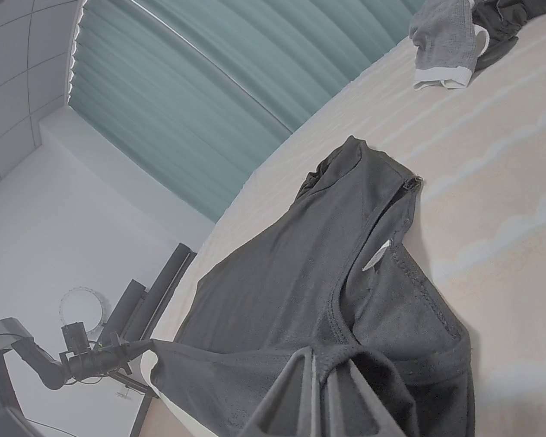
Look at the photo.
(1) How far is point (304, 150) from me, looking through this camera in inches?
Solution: 27.8
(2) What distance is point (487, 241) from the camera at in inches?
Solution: 3.8
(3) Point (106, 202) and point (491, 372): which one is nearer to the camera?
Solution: point (491, 372)
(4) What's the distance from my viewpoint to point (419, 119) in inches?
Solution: 9.8
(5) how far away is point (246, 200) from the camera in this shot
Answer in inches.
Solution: 39.5
